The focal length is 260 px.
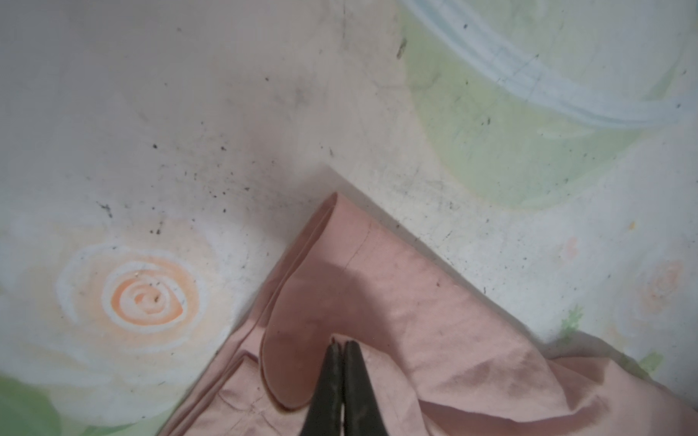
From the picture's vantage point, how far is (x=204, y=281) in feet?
0.377

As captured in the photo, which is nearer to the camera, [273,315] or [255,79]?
[255,79]

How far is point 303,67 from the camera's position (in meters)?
0.104

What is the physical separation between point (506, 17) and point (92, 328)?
228mm

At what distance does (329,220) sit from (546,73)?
13.8cm

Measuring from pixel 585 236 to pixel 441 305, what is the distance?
126 mm

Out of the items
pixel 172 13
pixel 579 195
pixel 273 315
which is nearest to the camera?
pixel 172 13

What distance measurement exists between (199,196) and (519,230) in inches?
7.01

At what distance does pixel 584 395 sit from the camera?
7.04 inches

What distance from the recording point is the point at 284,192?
0.115 m

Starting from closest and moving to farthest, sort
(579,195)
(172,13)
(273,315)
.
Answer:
(172,13)
(273,315)
(579,195)

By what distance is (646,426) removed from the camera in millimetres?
249

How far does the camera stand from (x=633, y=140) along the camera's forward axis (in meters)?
0.173

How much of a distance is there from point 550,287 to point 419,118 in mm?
155

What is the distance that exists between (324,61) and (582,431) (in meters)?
0.289

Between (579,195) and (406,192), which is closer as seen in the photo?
(406,192)

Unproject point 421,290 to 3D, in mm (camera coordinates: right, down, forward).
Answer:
(38, 35, 137)

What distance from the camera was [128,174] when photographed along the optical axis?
0.096m

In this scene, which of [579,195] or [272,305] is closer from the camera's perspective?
[272,305]

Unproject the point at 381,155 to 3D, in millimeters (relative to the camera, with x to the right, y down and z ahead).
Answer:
(15, -28, 124)

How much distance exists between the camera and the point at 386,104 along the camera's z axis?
0.118 meters

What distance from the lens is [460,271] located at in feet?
0.516

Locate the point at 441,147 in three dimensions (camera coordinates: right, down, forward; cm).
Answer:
(4.7, -3.4, 13.2)
